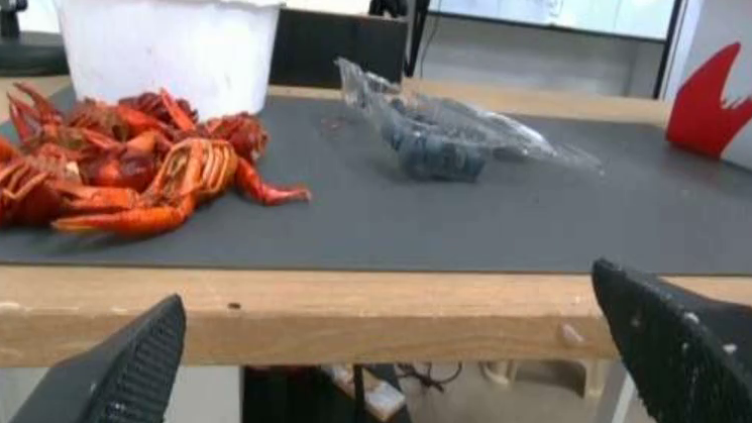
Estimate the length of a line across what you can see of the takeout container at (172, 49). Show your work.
Physical size ≈ 18.5 cm
Edge pixels: (65, 41), (270, 57)
Size in the image = sqrt((270 - 65)^2 + (57 - 41)^2) = 206 px
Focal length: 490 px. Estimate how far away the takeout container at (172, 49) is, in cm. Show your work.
Distance = focal length * physical size / size in the image = 490 * 18.5 / 206 = 44.0 cm
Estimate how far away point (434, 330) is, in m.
0.240
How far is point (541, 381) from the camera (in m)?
1.600
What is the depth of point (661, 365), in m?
0.096
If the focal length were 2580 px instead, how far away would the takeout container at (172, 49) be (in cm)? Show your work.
Distance = focal length * physical size / size in the image = 2580 * 18.5 / 206 = 231.7 cm
